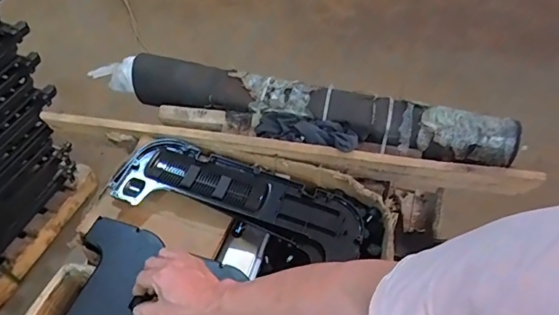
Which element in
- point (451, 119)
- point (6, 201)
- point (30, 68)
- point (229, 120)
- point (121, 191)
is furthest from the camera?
point (6, 201)

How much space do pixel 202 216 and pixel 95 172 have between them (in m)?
1.307

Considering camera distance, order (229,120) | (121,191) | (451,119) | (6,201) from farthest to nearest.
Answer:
1. (6,201)
2. (229,120)
3. (451,119)
4. (121,191)

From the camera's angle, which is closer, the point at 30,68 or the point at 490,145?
the point at 490,145

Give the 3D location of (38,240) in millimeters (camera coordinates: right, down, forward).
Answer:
(-937, 324, 1709)

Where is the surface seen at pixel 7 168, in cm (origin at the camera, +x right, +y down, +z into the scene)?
(-101.5, 4.2, 164.4)

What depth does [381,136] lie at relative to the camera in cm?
99.5

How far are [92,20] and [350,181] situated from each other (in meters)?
1.588

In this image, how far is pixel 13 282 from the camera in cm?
158.7

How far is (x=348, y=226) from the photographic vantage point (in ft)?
2.880

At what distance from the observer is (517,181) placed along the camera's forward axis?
2.975 ft

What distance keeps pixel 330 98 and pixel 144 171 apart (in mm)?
455

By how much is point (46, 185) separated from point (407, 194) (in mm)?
1393

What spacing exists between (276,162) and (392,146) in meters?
0.265

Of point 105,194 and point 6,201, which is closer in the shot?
point 105,194

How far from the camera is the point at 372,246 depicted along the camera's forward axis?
875mm

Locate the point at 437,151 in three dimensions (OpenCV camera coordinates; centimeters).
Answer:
(34.5, -1.4, 96.4)

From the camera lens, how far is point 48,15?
1959mm

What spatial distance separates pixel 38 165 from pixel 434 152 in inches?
58.33

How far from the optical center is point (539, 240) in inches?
10.46

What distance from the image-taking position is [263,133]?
1.019 meters

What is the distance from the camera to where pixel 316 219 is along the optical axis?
87.6 centimetres

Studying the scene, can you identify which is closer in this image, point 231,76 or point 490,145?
point 490,145
